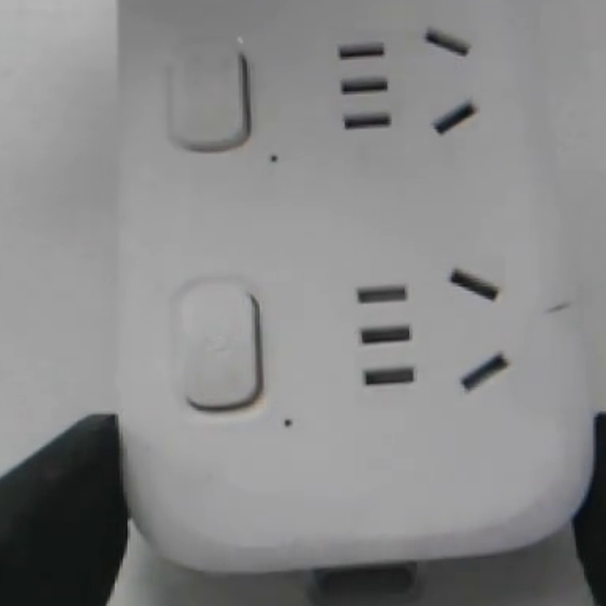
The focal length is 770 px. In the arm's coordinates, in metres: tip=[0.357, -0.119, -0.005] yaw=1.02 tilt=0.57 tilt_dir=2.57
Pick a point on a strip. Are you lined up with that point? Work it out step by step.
Strip: at (354, 428)
Where the gripper would land: (362, 503)
Offset right in the picture ≈ -0.002 m
Offset up in the picture ≈ 0.011 m
Picture right, in the arm's axes = (cos(yaw), sin(yaw)) = (cos(1.02), sin(1.02)) = (0.523, 0.852)
Picture up, in the arm's axes = (-sin(yaw), cos(yaw)) = (-0.852, 0.523)
Move = offset right × picture right + offset up × picture up = -0.002 × (0.523, 0.852) + 0.011 × (-0.852, 0.523) = (-0.010, 0.004) m
New position = tip + move = (0.357, -0.119) + (-0.010, 0.004) = (0.347, -0.115) m
Length of the move = √((-0.010)² + 0.004²) = 0.011 m
Lined up (within 0.02 m)? 0.011 < 0.02, so yes
